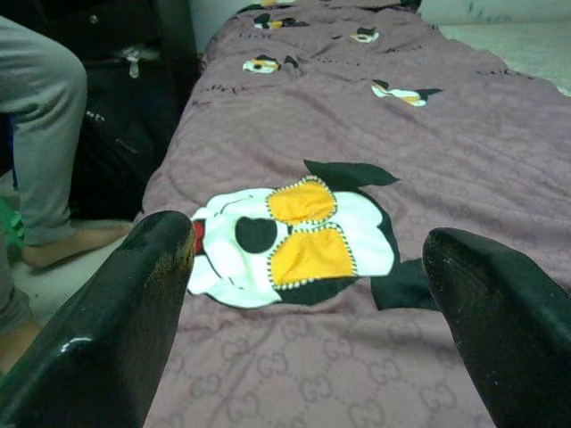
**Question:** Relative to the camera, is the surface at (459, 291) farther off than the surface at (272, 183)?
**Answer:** no

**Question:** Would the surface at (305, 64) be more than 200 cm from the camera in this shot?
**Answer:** no

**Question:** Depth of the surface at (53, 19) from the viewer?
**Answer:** 93.9 cm

